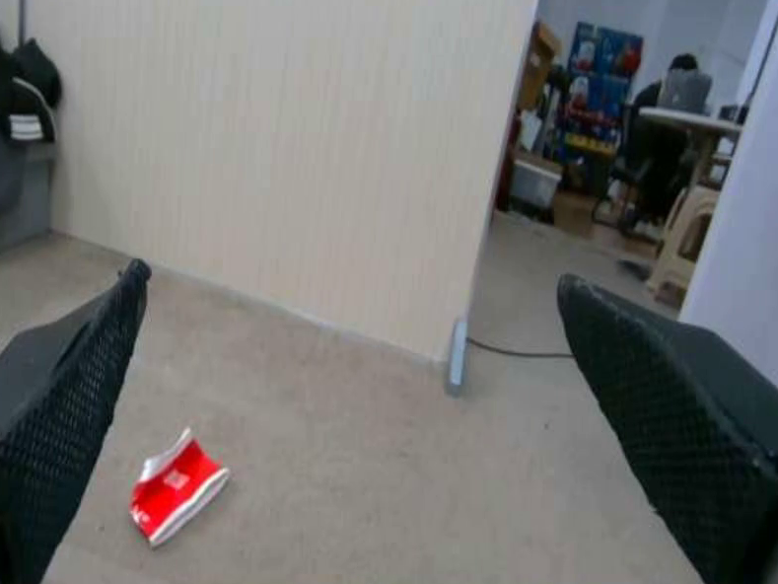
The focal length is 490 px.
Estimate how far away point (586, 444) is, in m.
1.146
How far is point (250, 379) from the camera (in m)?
1.053
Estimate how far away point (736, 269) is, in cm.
105.2
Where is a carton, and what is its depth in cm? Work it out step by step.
Location: (175, 488)
Opposite edges: (134, 522), (207, 453)
Size in pixels = √((207 − 134)² + (522 − 453)²) = 100 px
Real size ≈ 14.1 cm
Depth = focal length × real size / size in pixels = 490 × 14.1 / 100 = 69.1 cm
